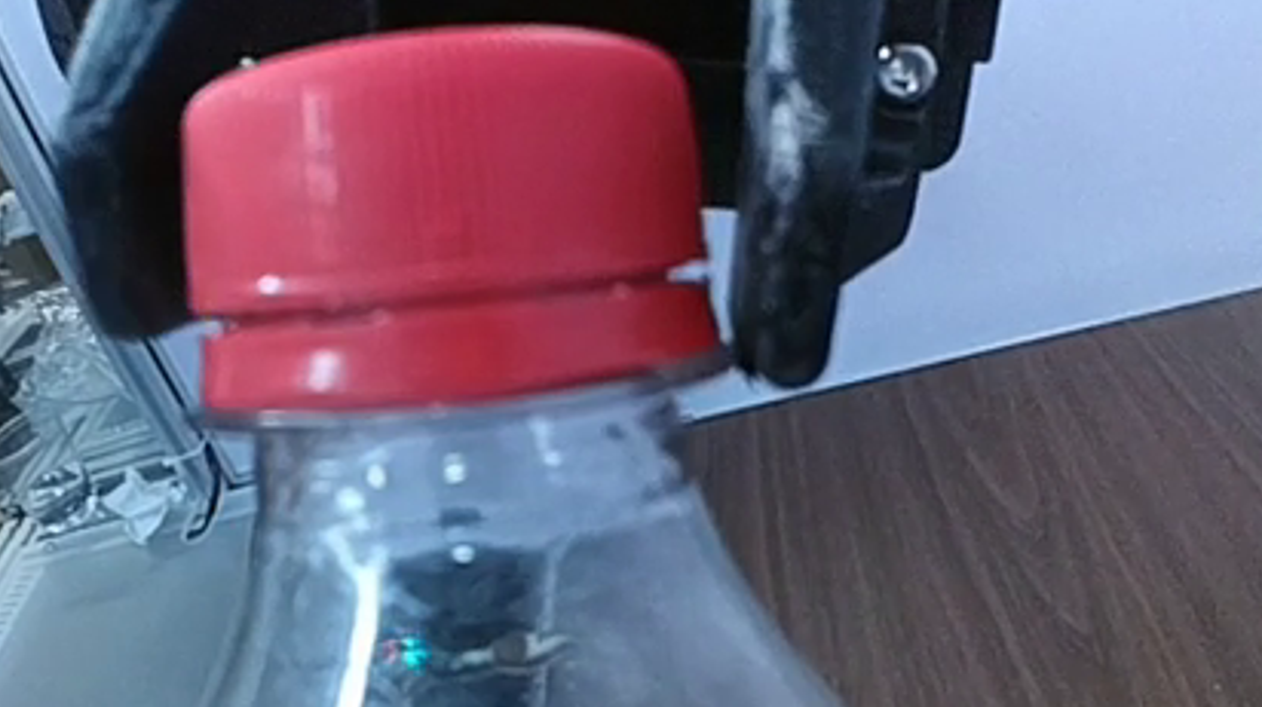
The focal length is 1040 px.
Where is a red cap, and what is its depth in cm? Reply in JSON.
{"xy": [439, 218], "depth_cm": 5.5}
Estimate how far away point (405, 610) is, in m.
0.06
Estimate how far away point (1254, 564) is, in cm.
43.1
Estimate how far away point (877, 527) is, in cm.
55.3
